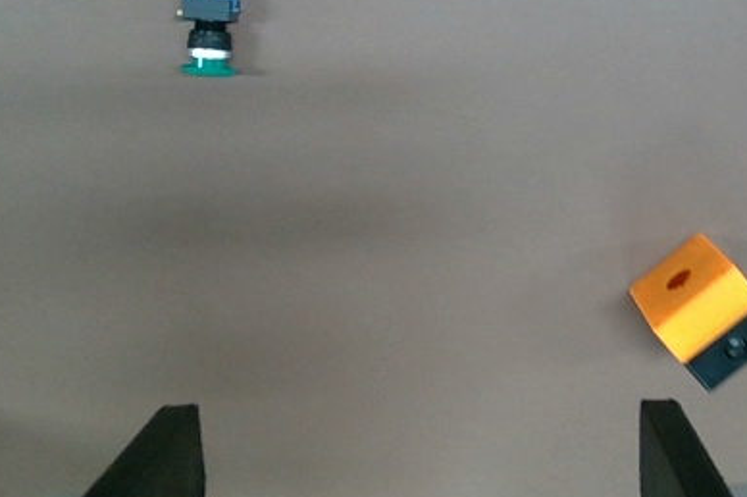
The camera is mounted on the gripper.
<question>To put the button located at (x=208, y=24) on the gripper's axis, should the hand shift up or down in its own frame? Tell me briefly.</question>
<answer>The gripper should go up.</answer>
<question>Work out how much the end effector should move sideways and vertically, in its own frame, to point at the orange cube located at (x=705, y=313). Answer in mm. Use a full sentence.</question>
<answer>The gripper should go 174 millimeters to the right and 95 millimeters down.</answer>
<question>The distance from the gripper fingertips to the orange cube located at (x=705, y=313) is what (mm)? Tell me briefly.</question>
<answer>Approximately 388 millimeters.</answer>
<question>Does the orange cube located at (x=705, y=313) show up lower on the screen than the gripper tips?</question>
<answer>No.</answer>
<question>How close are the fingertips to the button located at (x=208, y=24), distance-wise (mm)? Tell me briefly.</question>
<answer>About 411 millimeters.</answer>
